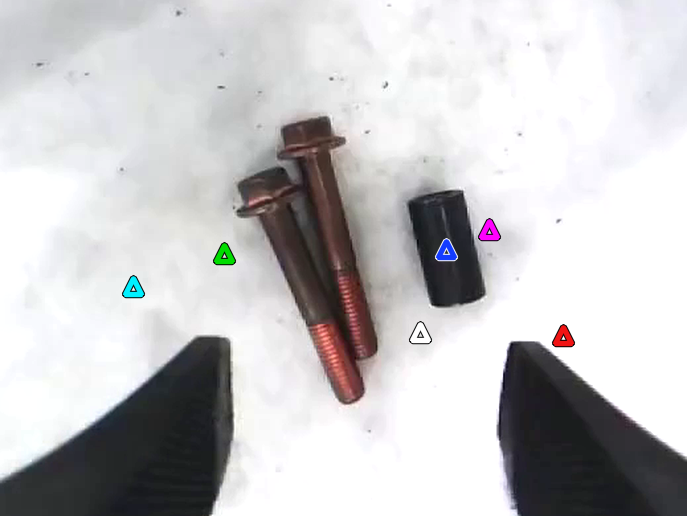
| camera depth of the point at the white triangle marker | 214mm |
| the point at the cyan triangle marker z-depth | 192mm |
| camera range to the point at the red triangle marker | 226mm |
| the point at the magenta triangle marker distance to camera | 216mm |
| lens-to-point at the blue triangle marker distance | 198mm |
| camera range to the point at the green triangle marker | 197mm |
